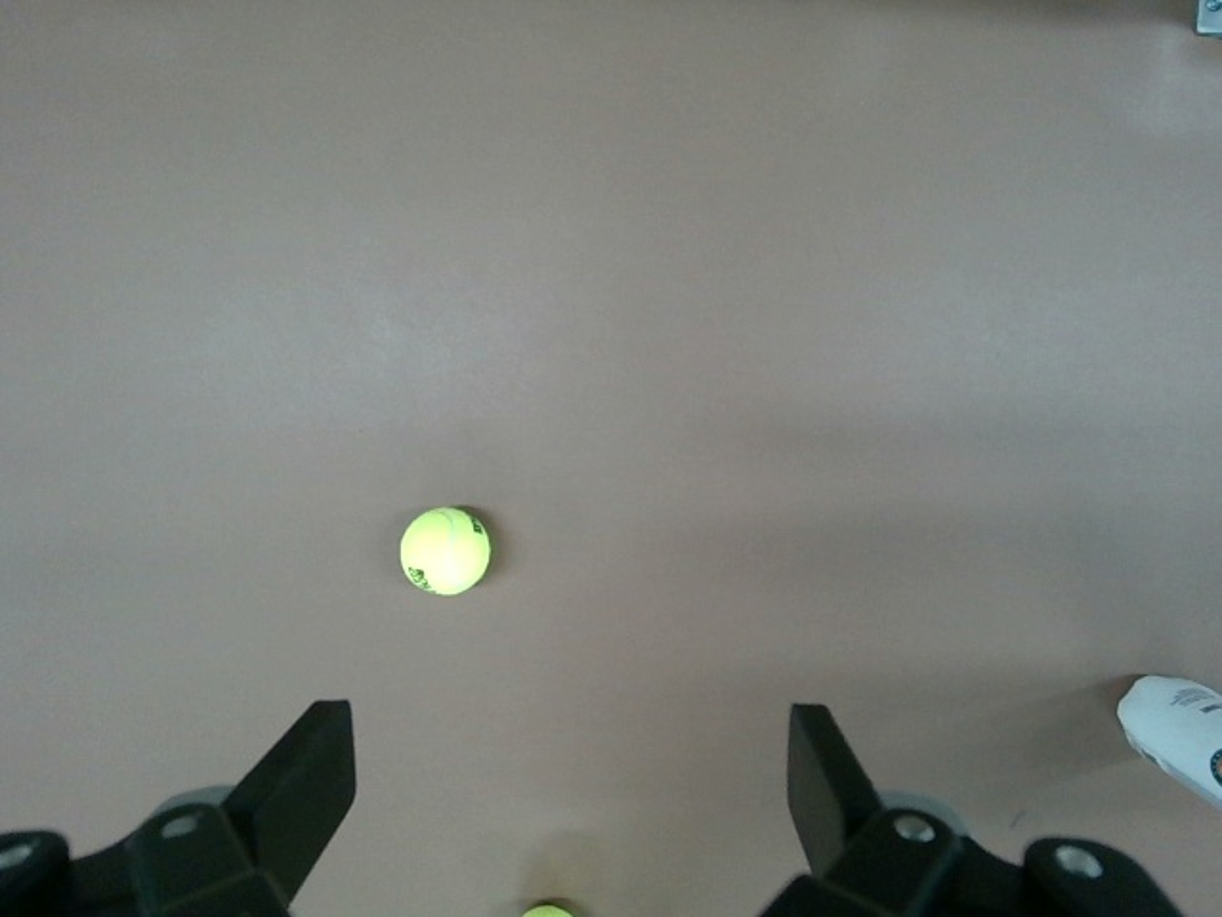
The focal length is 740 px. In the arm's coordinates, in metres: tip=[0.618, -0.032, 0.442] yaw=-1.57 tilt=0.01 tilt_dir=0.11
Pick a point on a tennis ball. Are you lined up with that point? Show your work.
Tennis ball: pixel (443, 549)
Where the gripper would land: (606, 502)
Gap right in the image ≈ -0.121 m
Gap up in the image ≈ -0.026 m
Image right, in the arm's axes = (cos(yaw), sin(yaw)) = (cos(-1.57), sin(-1.57)) = (0.001, -1.000)
Image up, in the arm's axes = (-sin(yaw), cos(yaw)) = (1.000, 0.001)
Move = gap right × image right + gap up × image up = -0.121 × (0.001, -1.000) + (-0.026) × (1.000, 0.001) = (-0.026, 0.121) m
Goal = tip + move = (0.618, -0.032) + (-0.026, 0.121) = (0.592, 0.089) m
Length of the move = √((-0.026)² + 0.121²) = 0.124 m
Lined up (within 0.02 m)? 0.124 ≥ 0.02, so no
